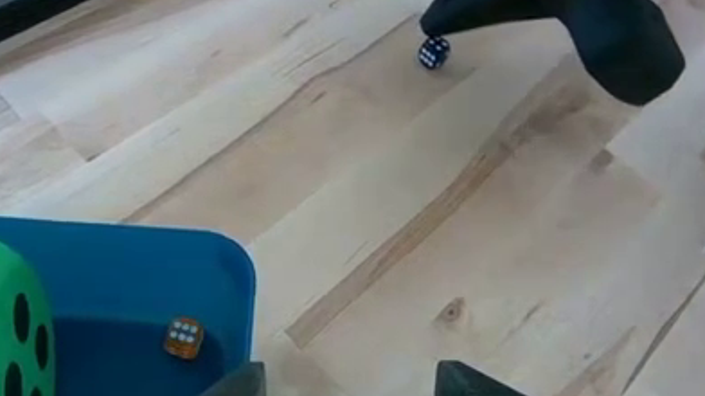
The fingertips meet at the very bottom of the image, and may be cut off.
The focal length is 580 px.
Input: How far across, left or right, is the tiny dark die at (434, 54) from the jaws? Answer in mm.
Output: Right: 69 millimeters
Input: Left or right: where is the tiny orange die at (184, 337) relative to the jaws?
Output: Left
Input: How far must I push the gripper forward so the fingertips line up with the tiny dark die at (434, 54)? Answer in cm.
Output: About 28.1 centimeters
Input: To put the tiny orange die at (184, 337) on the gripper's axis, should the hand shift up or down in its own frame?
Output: Down
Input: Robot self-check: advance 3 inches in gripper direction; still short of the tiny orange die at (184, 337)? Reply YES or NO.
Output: YES
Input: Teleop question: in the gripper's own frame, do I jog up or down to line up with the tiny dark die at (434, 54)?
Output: Up
